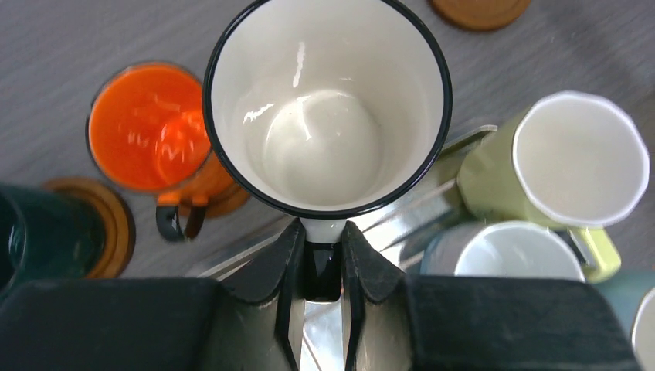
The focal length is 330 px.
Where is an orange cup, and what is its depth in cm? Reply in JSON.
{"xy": [153, 154], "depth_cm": 28.8}
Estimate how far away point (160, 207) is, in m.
0.224
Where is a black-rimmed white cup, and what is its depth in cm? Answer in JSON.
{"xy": [328, 92], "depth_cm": 15.1}
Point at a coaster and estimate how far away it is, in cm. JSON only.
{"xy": [83, 188], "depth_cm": 29.5}
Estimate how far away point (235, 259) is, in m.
0.299
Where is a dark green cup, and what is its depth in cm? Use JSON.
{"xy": [51, 226], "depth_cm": 23.1}
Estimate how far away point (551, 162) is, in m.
0.235
